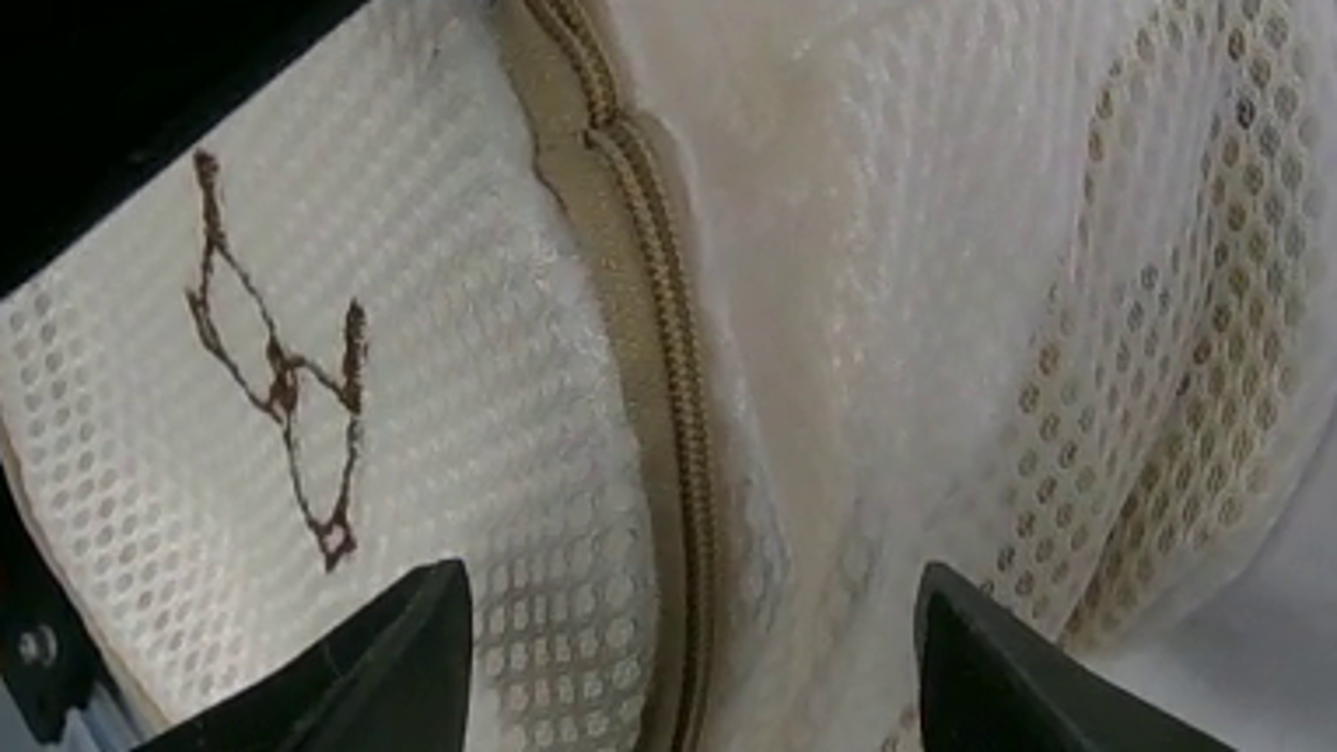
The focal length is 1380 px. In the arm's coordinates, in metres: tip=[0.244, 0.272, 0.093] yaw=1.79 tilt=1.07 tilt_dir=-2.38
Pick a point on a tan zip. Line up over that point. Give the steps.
Tan zip: at (603, 155)
Going straight down, the gripper lands at: (683, 554)
Gap right in the picture ≈ 0.012 m, after correcting for the viewing angle (in raw pixels, the point is left of the landing spot)
Gap up in the picture ≈ 0.040 m
Picture right, in the arm's axes = (cos(yaw), sin(yaw)) = (cos(1.79), sin(1.79)) = (-0.217, 0.976)
Picture up, in the arm's axes = (-sin(yaw), cos(yaw)) = (-0.976, -0.217)
Move = gap right * picture right + gap up * picture up = 0.012 * (-0.217, 0.976) + 0.040 * (-0.976, -0.217) = (-0.042, 0.003) m
New position = tip + move = (0.244, 0.272) + (-0.042, 0.003) = (0.202, 0.275) m
Distance to move = sqrt((-0.042)^2 + 0.003^2) = 0.042 m
Lined up before the move (within 0.02 m)? 0.042 >= 0.02, so no
